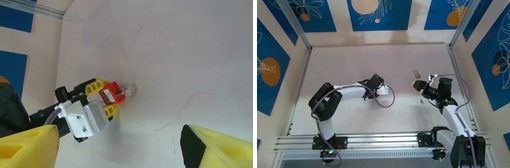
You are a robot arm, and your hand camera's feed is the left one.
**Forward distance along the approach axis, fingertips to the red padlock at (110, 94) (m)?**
About 0.213 metres.

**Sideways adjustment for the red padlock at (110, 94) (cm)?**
From here, 1.8 centimetres left.

